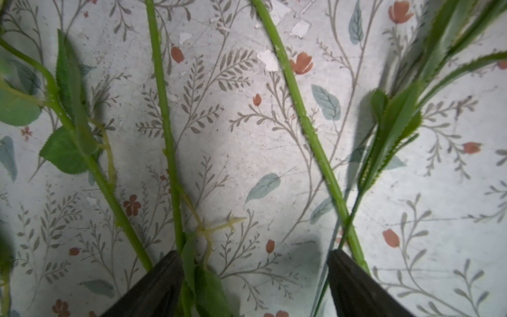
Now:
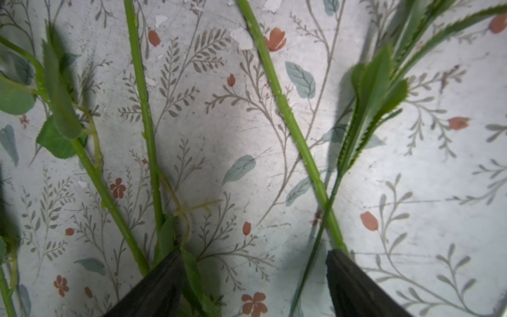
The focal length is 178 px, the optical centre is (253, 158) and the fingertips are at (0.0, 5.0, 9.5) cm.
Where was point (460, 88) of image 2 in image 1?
[473, 116]
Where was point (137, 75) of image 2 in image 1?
[159, 90]
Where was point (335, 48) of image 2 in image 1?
[359, 75]
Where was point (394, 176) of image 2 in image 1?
[414, 196]
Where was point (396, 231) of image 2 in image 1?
[416, 247]
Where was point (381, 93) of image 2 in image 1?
[405, 121]
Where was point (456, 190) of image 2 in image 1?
[470, 209]
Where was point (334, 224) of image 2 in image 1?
[354, 240]
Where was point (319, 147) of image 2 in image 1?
[344, 167]
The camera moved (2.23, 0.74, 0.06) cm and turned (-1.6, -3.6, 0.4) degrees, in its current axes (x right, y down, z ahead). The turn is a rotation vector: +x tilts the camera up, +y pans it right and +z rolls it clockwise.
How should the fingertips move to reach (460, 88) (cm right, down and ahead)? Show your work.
Match in image 1: (473, 116)
Lens distortion: small
Corrected for the turn = (473, 116) rotated by (1.6, 3.6, -0.4) degrees = (505, 105)
Disparity in x = 505 - 460 = 45 px
Pixels from centre = 505 - 253 = 252 px
Depth = (focal length · move right - pixels from centre · move ahead) / disparity = (178 · 2.23 - 252 · 0.06) / 45 = (396.94 - 15.12) / 45 = 381.82 / 45 = 8.5 cm
Right of the camera ≈ 9.9 cm
Down from the camera ≈ -3.1 cm
Offset = (right, down, depth) - fingertips = (9.9, -3.1, 8.5) - (0.0, 5.0, 9.5) = (9.9, -8.1, -1.0) cm
Between the fingers? no
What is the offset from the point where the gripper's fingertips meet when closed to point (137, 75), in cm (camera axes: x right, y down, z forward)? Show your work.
Match in image 1: (159, 90)
Lens distortion: small
Corrected for the turn = (159, 90) rotated by (1.6, 3.6, -0.4) degrees = (171, 87)
Disparity in x = 171 - 137 = 34 px
Pixels from centre = 171 - 253 = -82 px
Depth = (focal length · move right - pixels from centre · move ahead) / disparity = (178 · 2.23 - (-82) · 0.06) / 34 = (396.94 - (-4.92)) / 34 = 401.86 / 34 = 11.8 cm
Right of the camera ≈ -7.7 cm
Down from the camera ≈ -5.1 cm
Offset = (right, down, depth) - fingertips = (-7.7, -5.1, 11.8) - (0.0, 5.0, 9.5) = (-7.7, -10.1, 2.3) cm
Between the fingers? no
